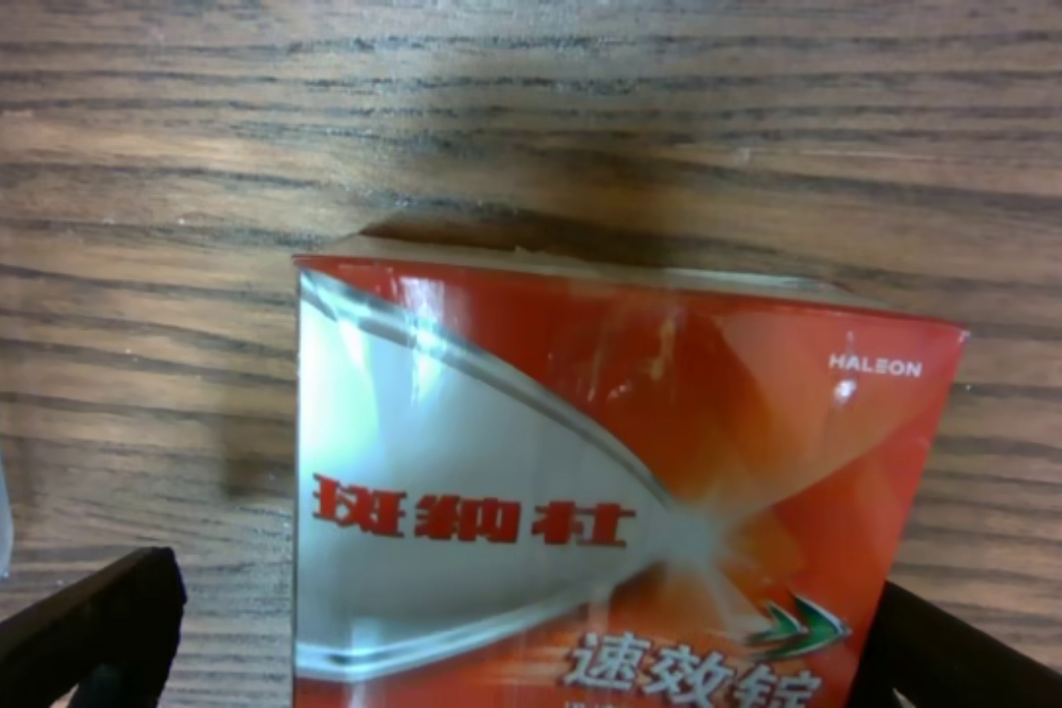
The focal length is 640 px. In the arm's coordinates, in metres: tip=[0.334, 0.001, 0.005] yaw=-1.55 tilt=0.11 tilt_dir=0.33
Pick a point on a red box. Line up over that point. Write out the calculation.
Red box: pixel (618, 490)
Going straight down, the gripper lands at: (474, 585)
Offset right in the picture ≈ 0.017 m
Offset up in the picture ≈ 0.026 m
Picture right, in the arm's axes = (cos(yaw), sin(yaw)) = (cos(-1.55), sin(-1.55)) = (0.021, -1.000)
Picture up, in the arm's axes = (-sin(yaw), cos(yaw)) = (1.000, 0.021)
Move = offset right × picture right + offset up × picture up = 0.017 × (0.021, -1.000) + 0.026 × (1.000, 0.021) = (0.026, -0.016) m
Goal = tip + move = (0.334, 0.001) + (0.026, -0.016) = (0.360, -0.015) m
Distance to move = √(0.026² + (-0.016)²) = 0.031 m
Lined up before moving (within 0.02 m)? 0.031 ≥ 0.02, so no
